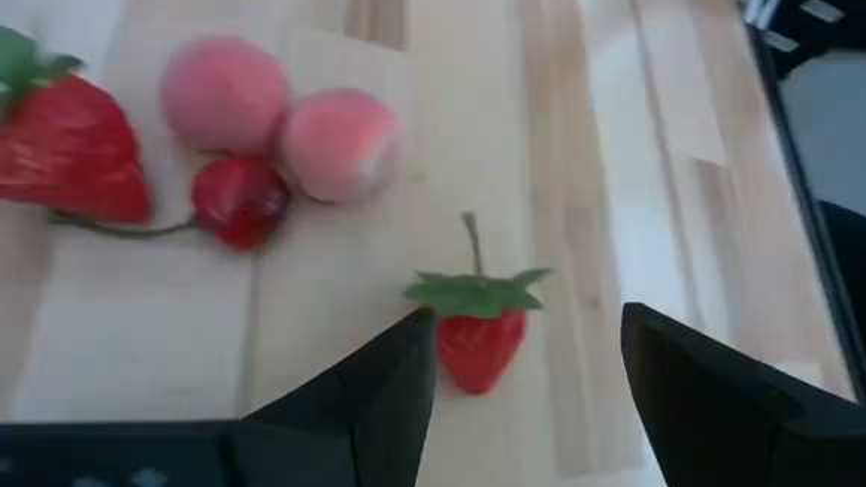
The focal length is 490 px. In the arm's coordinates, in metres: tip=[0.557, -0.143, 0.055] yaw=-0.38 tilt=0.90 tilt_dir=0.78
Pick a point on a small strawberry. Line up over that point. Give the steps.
Small strawberry: pixel (481, 339)
Spot straight below the gripper: (471, 354)
Offset right in the image ≈ 0.002 m
Offset up in the image ≈ 0.004 m
Image right, in the arm's axes = (cos(yaw), sin(yaw)) = (cos(-0.38), sin(-0.38)) = (0.929, -0.371)
Image up, in the arm's axes = (-sin(yaw), cos(yaw)) = (0.371, 0.929)
Move = offset right * image right + offset up * image up = 0.002 * (0.929, -0.371) + 0.004 * (0.371, 0.929) = (0.003, 0.003) m
Goal = tip + move = (0.557, -0.143) + (0.003, 0.003) = (0.560, -0.140) m
Length of the move = sqrt(0.003^2 + 0.003^2) = 0.004 m
Already lined up (within 0.02 m)? 0.004 < 0.02, so yes
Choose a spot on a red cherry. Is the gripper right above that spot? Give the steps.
Red cherry: pixel (239, 200)
Spot straight below the gripper: (471, 354)
Offset right in the image ≈ -0.066 m
Offset up in the image ≈ 0.033 m
Image right, in the arm's axes = (cos(yaw), sin(yaw)) = (cos(-0.38), sin(-0.38)) = (0.929, -0.371)
Image up, in the arm's axes = (-sin(yaw), cos(yaw)) = (0.371, 0.929)
Move = offset right * image right + offset up * image up = -0.066 * (0.929, -0.371) + 0.033 * (0.371, 0.929) = (-0.049, 0.055) m
Goal = tip + move = (0.557, -0.143) + (-0.049, 0.055) = (0.508, -0.088) m
Length of the move = sqrt((-0.049)^2 + 0.055^2) = 0.074 m
Lined up (within 0.02 m)? 0.074 >= 0.02, so no
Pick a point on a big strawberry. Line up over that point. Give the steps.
Big strawberry: pixel (67, 139)
Spot straight below the gripper: (471, 354)
Offset right in the image ≈ -0.100 m
Offset up in the image ≈ 0.034 m
Image right, in the arm's axes = (cos(yaw), sin(yaw)) = (cos(-0.38), sin(-0.38)) = (0.929, -0.371)
Image up, in the arm's axes = (-sin(yaw), cos(yaw)) = (0.371, 0.929)
Move = offset right * image right + offset up * image up = -0.100 * (0.929, -0.371) + 0.034 * (0.371, 0.929) = (-0.080, 0.069) m
Goal = tip + move = (0.557, -0.143) + (-0.080, 0.069) = (0.477, -0.074) m
Length of the move = sqrt((-0.080)^2 + 0.069^2) = 0.106 m
Already lined up (within 0.02 m)? 0.106 >= 0.02, so no
